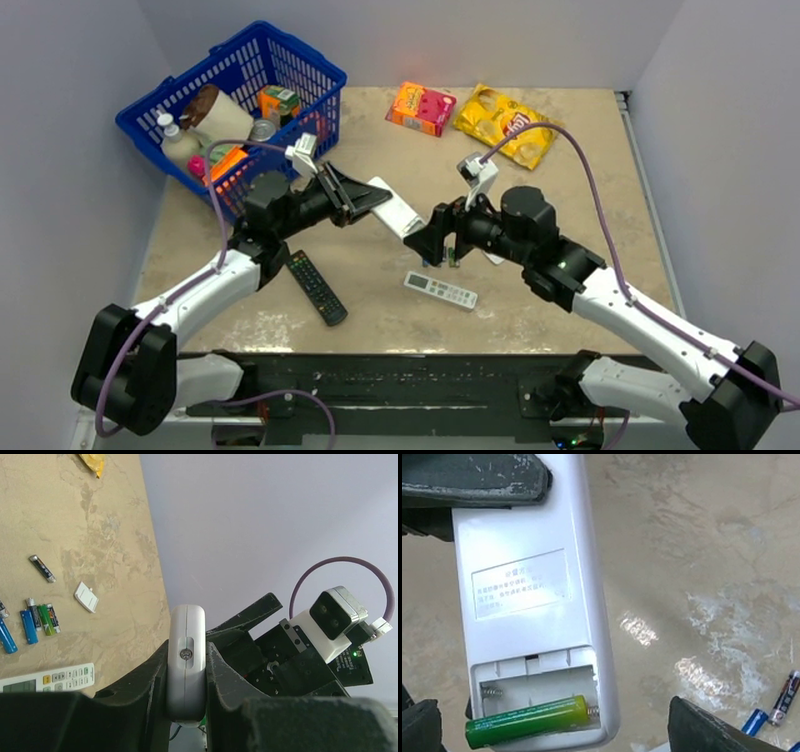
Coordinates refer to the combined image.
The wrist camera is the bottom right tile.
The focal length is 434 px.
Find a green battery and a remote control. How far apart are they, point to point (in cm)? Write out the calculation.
Green battery: at (526, 721), depth ≈ 14.7 cm
Remote control: at (526, 573), depth ≈ 15.2 cm
Gap in the image plane ≈ 5.1 cm
Depth gap = 15.2 - 14.7 = 0.5 cm
Straight-line distance = √(gap in the image plane² + depth gap²) = √(5.1² + 0.5²) = 5.1 cm
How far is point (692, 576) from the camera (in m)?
0.38
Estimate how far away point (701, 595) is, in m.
0.38
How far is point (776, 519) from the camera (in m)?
0.37
